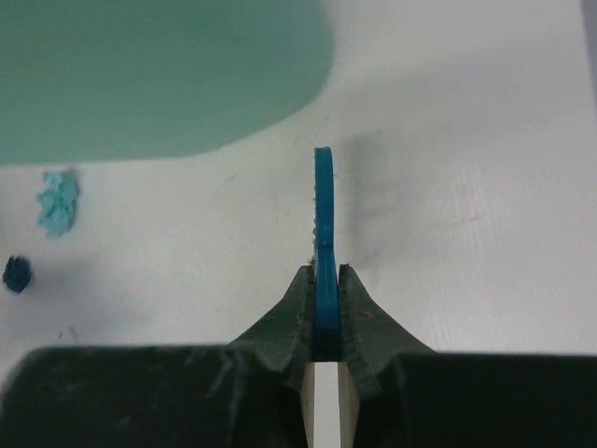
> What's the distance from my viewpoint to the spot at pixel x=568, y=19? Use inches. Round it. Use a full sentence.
From where the picture was taken, the spot at pixel x=568, y=19 is about 11 inches away.
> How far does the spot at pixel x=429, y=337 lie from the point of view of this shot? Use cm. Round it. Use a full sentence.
The spot at pixel x=429, y=337 appears at a camera distance of 32 centimeters.
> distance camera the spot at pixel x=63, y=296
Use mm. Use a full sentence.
The distance between the lens and the spot at pixel x=63, y=296 is 411 millimeters.
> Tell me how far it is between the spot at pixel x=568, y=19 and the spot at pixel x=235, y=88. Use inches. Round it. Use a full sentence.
Taking depth into account, the spot at pixel x=568, y=19 and the spot at pixel x=235, y=88 are 10 inches apart.
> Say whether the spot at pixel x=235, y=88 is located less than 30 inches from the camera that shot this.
Yes
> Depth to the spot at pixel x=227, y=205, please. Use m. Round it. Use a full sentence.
In this image, the depth of the spot at pixel x=227, y=205 is roughly 0.35 meters.
